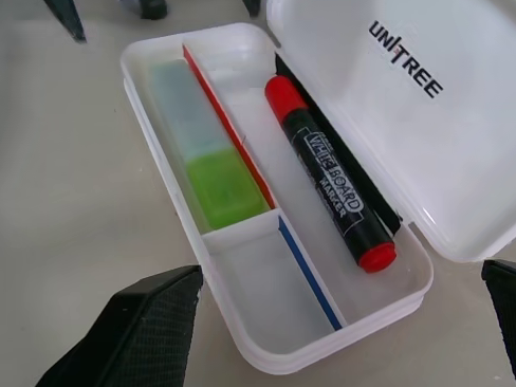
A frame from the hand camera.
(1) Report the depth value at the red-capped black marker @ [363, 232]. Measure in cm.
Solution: 16.4 centimeters
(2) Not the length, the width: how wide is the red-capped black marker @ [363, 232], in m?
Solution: 0.014 meters
